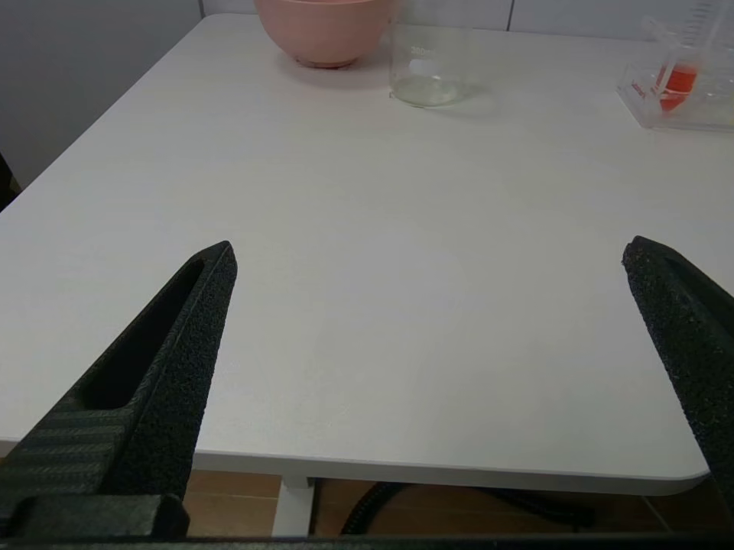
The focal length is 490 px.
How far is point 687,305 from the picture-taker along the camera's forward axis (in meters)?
0.091

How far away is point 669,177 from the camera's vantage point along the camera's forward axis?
1.252 ft

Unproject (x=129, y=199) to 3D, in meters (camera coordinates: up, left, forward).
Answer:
(0.053, 0.166, 0.355)

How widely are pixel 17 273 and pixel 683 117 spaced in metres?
0.534

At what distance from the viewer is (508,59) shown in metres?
0.535

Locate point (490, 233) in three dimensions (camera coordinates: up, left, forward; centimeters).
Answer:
(2.9, -8.5, 33.2)

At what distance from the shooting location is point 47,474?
6.6 cm

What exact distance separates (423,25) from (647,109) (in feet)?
0.727

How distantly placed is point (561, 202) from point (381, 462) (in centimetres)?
23.8

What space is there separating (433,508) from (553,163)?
682 millimetres

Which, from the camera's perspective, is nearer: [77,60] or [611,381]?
[611,381]

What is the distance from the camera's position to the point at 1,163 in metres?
0.986

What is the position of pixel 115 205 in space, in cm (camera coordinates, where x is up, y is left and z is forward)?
(4.9, 17.4, 35.1)

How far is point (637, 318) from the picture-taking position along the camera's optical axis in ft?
0.911

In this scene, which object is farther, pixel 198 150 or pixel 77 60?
pixel 77 60

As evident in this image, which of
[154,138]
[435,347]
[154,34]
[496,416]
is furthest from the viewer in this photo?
[154,34]

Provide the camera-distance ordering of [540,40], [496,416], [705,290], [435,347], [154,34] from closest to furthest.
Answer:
[705,290], [496,416], [435,347], [540,40], [154,34]

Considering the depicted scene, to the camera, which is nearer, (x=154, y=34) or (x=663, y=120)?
(x=663, y=120)

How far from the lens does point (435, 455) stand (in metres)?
0.221

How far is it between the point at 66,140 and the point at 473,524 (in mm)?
954

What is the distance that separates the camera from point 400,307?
0.285 metres

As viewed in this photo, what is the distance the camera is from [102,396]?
0.080 metres
